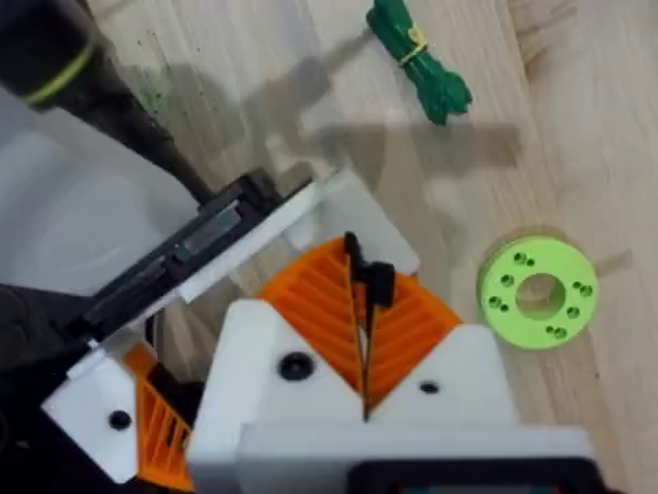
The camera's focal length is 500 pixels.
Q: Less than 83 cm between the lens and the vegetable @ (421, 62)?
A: Yes
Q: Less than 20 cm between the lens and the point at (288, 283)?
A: Yes
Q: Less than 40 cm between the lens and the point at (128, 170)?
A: Yes
